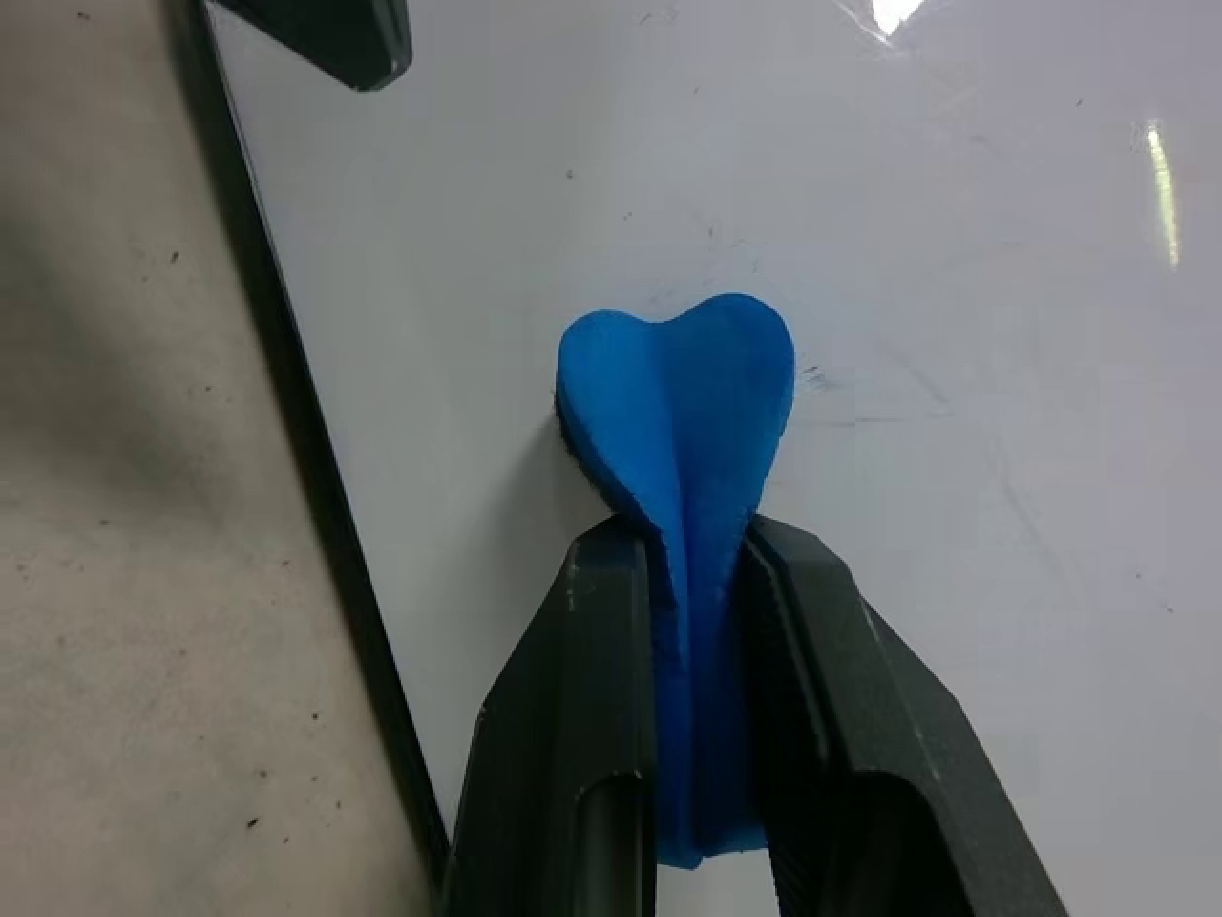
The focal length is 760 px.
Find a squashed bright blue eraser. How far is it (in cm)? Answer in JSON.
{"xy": [673, 409], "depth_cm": 10.2}
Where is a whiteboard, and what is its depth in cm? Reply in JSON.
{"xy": [965, 190], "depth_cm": 11.9}
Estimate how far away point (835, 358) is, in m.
0.120
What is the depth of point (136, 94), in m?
0.139
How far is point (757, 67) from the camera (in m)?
0.124
